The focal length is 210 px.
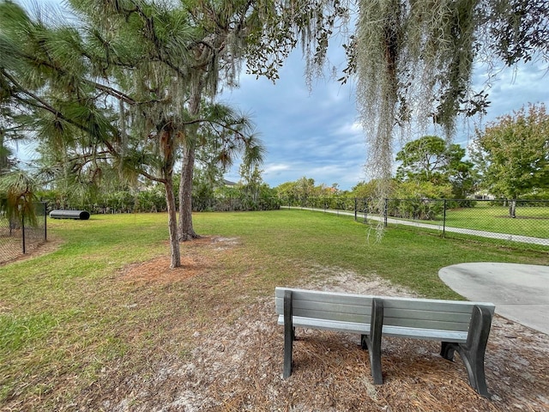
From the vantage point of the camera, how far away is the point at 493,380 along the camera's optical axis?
4.75 ft

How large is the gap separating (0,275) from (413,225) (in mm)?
12081

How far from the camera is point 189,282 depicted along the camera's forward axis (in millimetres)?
3252

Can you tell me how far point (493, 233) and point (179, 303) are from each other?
941 cm

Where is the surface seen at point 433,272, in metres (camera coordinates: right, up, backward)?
(2.78, -1.16, -3.71)

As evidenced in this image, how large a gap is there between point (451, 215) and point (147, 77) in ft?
53.2

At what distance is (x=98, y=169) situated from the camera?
2.70m

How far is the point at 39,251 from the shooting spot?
5215mm

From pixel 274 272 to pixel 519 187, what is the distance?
14.6 m

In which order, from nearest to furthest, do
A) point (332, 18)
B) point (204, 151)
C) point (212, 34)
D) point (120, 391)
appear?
point (120, 391)
point (332, 18)
point (212, 34)
point (204, 151)

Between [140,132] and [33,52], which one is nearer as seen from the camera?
[33,52]

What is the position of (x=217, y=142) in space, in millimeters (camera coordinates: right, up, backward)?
(-1085, 1216, -4039)

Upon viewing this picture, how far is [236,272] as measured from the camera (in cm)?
373

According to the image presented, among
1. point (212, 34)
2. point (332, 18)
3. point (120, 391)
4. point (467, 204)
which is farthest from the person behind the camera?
point (467, 204)

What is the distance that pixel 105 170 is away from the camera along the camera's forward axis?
2.71 meters

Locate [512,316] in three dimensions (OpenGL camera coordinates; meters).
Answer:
(2.58, -1.19, -2.30)

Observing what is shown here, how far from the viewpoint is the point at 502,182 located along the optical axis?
436 inches

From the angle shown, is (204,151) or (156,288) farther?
(204,151)

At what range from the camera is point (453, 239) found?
6656mm

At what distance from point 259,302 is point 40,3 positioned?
3.44 meters

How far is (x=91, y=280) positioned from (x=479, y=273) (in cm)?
642

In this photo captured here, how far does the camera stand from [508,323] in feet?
7.21

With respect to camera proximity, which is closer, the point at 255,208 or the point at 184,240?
the point at 184,240
